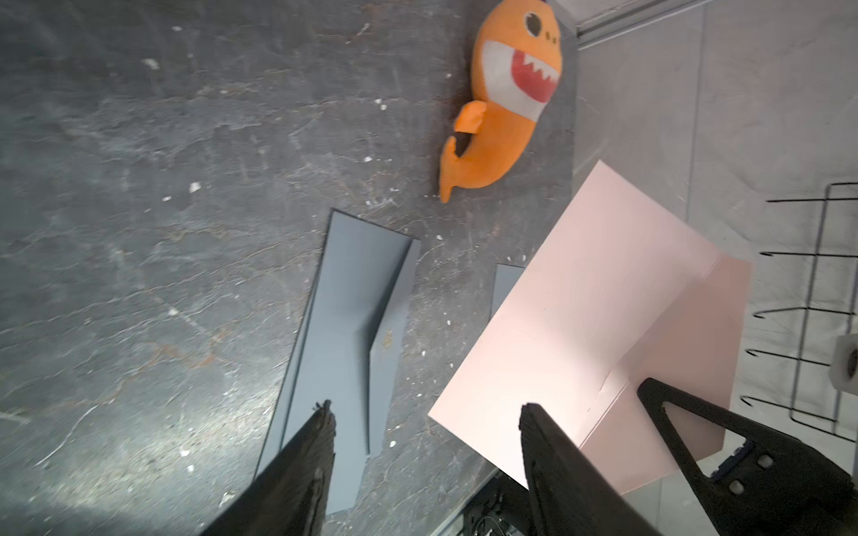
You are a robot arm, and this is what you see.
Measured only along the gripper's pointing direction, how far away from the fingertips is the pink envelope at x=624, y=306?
12.0 centimetres
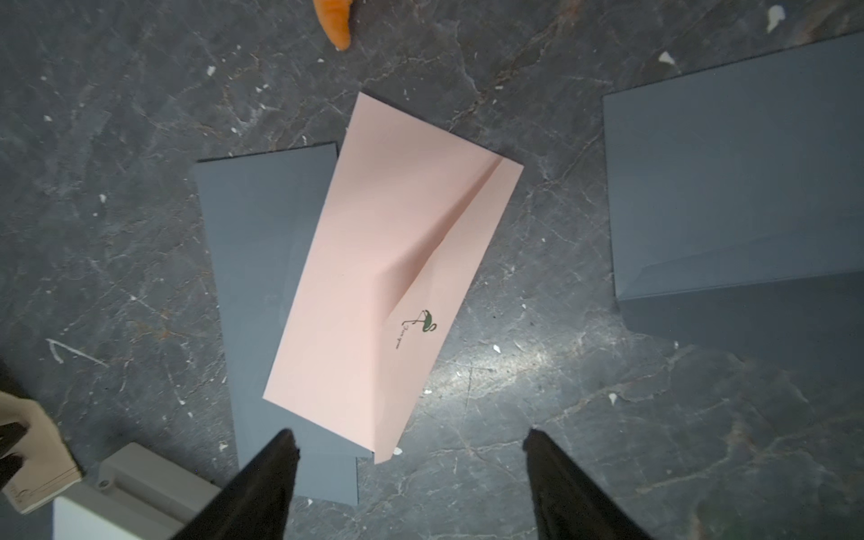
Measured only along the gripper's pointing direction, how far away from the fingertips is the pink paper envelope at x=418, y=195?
13.2 centimetres
